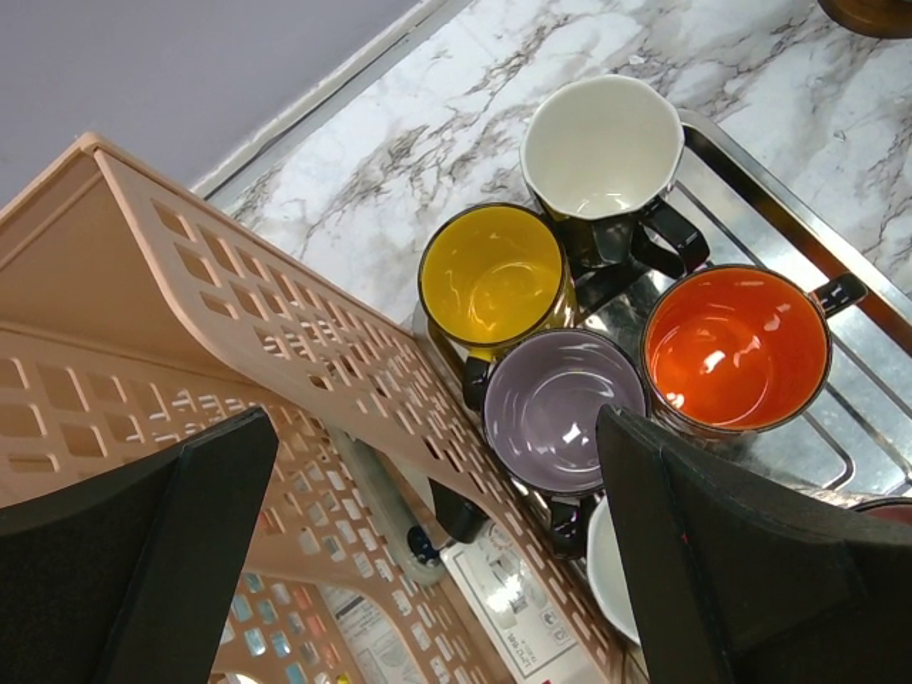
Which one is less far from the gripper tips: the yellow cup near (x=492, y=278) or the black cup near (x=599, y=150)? It's the black cup that's closer.
